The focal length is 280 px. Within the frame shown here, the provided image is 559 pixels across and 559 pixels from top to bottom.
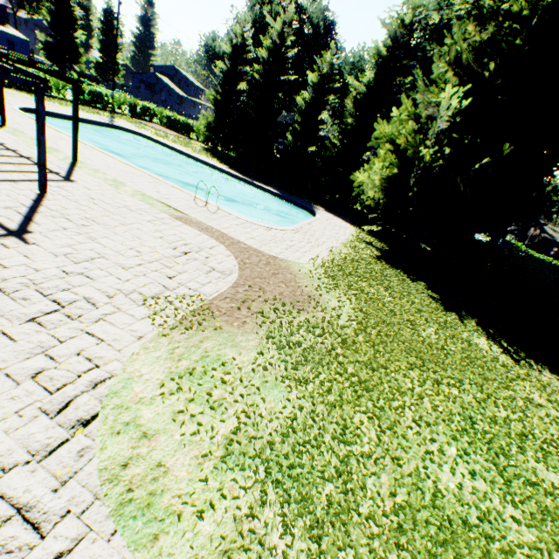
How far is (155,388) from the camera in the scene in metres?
4.38

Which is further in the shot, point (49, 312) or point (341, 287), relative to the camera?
point (341, 287)

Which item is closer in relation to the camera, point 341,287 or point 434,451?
point 434,451

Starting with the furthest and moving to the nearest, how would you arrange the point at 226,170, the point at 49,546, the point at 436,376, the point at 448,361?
the point at 226,170 > the point at 448,361 > the point at 436,376 > the point at 49,546

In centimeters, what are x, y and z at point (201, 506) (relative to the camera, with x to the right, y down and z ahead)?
(-92, 267, 329)

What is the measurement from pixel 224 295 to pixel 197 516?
15.5 feet

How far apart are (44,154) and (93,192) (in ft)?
6.41

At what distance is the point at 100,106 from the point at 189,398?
125ft

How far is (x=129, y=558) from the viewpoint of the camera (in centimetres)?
273

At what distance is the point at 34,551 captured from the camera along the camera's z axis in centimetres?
257

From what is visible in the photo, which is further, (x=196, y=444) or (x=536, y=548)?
(x=536, y=548)

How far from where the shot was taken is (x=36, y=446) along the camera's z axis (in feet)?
10.6

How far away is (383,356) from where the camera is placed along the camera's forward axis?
7242 millimetres

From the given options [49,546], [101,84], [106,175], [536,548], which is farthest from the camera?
[101,84]

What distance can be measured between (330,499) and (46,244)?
25.4 feet

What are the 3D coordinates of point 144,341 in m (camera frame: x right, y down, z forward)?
(-2.46, 1.14, 5.09)

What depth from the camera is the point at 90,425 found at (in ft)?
11.9

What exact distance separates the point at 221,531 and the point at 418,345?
7.26 metres

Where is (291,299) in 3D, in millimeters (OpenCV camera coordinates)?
(351, 584, 8312)

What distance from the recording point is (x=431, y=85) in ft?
95.6

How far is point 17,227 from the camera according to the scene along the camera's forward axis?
6754 millimetres

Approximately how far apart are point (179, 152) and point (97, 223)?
63.6ft

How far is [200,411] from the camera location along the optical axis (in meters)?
4.24
